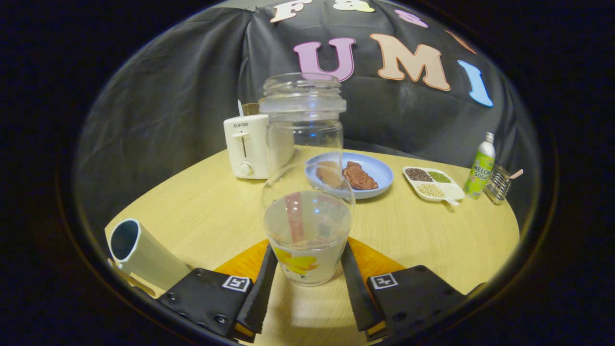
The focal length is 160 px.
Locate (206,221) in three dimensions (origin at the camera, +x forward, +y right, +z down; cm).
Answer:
(23.2, -19.0, 8.9)

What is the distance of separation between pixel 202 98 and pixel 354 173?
30.31 inches

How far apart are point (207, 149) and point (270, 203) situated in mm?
747

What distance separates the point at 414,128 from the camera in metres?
0.515

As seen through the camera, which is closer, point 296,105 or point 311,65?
point 296,105

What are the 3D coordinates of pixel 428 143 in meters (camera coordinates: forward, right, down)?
(0.512, 0.499, -0.173)

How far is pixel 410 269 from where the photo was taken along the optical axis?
66 millimetres

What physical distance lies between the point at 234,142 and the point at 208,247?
0.260 m

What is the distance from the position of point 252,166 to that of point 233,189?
75 mm

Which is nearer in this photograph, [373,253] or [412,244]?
[373,253]

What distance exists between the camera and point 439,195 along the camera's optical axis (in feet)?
0.797

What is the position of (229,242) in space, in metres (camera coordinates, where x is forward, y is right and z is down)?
(0.195, -0.121, 0.110)

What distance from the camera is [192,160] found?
1.807 feet

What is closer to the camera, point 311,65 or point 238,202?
point 238,202

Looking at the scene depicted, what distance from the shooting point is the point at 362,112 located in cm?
59.1

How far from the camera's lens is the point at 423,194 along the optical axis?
0.254m

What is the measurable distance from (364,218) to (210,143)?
2.503 feet

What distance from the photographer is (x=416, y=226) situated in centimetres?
19.9

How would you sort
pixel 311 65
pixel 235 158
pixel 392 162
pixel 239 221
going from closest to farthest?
pixel 239 221, pixel 235 158, pixel 392 162, pixel 311 65

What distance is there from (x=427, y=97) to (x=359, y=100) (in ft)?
0.984

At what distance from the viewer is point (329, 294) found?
0.407 ft

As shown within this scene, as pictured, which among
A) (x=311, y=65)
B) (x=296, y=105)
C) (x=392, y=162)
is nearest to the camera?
(x=296, y=105)

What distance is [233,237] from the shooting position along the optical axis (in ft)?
0.674
